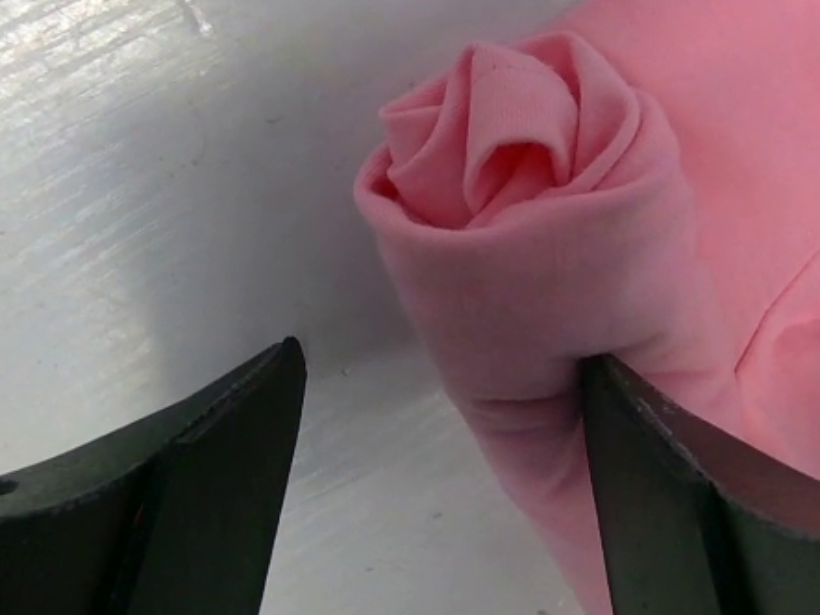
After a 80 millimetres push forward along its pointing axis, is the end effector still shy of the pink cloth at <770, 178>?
no

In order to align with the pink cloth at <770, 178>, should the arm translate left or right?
right

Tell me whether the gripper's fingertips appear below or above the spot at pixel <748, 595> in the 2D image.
above

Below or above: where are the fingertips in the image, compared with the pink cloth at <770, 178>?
below

